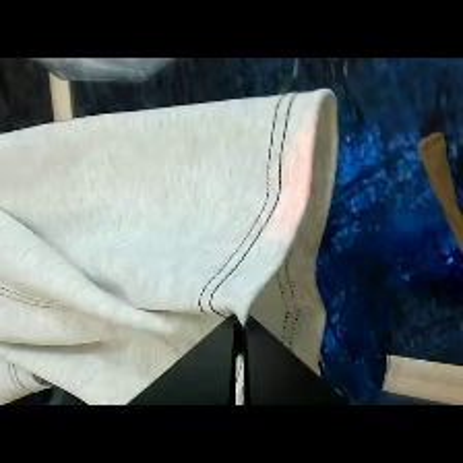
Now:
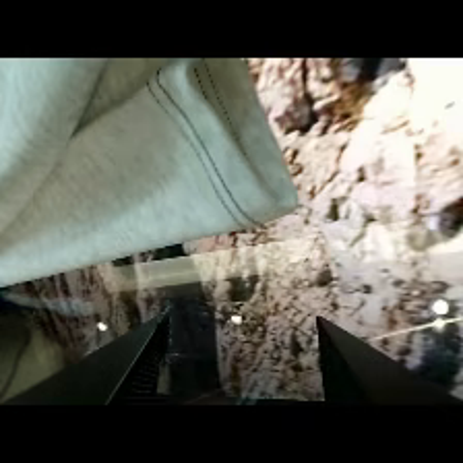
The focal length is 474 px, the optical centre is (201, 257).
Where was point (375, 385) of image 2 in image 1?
on the gripper
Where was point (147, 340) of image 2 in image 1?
on the gripper
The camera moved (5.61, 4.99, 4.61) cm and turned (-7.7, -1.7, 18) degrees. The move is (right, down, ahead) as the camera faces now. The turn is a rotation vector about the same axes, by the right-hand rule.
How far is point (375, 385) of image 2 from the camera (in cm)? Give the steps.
Same point in image 1: it moves with the camera, so can't triangulate
Depth by eye ≈ 11.3 cm
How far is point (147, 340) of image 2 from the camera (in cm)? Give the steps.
Same point in image 1: it moves with the camera, so can't triangulate
Depth by eye ≈ 14.0 cm
